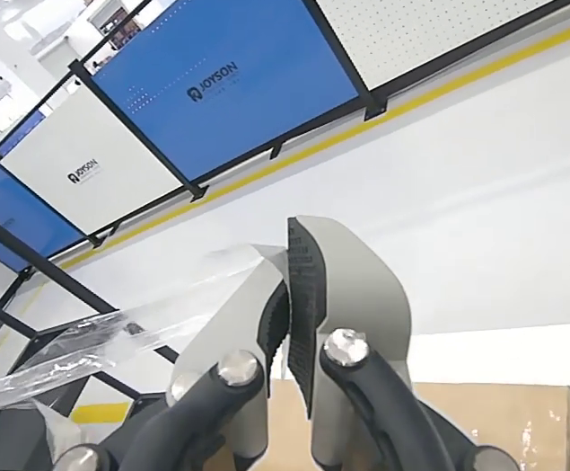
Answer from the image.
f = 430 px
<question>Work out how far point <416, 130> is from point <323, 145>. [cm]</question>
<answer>67.6</answer>
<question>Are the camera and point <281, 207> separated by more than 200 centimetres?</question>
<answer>Yes</answer>
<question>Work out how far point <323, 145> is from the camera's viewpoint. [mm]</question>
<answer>2590</answer>
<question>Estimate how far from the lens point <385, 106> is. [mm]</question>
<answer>2428</answer>
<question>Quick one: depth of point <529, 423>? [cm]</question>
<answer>27.5</answer>
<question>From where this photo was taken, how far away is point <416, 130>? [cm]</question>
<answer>205.3</answer>
